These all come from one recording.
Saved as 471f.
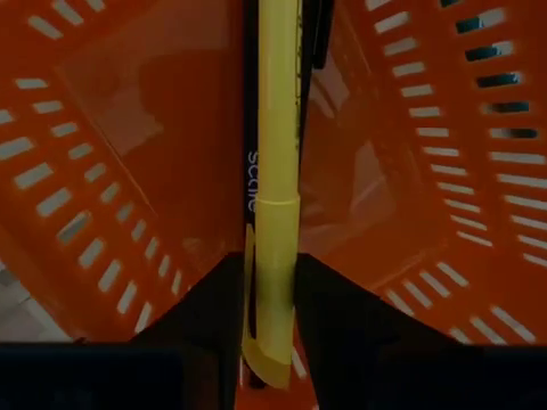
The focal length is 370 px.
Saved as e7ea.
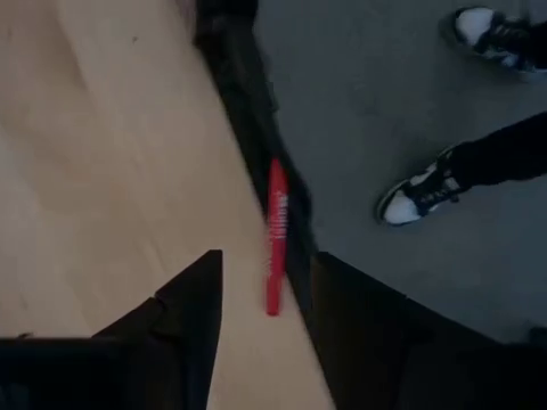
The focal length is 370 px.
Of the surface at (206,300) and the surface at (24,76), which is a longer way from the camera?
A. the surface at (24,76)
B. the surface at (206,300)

A

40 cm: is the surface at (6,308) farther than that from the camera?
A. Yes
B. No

B

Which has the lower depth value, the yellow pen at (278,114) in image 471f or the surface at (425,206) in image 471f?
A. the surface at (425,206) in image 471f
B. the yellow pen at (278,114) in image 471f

B

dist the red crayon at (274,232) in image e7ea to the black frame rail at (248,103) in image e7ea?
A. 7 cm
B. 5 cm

A

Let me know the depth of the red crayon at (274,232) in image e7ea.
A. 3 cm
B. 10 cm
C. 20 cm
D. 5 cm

C

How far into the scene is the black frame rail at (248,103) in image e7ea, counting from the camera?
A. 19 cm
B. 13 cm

A

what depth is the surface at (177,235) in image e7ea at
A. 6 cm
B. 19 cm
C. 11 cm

B

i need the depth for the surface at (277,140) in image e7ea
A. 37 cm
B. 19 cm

B

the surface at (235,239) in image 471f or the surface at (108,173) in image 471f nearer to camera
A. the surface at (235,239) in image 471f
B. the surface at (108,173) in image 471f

B

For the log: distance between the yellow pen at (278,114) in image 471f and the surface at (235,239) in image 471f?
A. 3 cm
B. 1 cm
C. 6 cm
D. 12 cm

C

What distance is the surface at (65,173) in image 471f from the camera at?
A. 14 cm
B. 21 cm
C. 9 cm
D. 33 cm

C

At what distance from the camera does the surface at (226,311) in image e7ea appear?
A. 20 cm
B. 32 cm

A

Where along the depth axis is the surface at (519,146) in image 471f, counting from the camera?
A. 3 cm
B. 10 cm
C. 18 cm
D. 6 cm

B

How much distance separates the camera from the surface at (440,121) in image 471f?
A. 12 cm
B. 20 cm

A

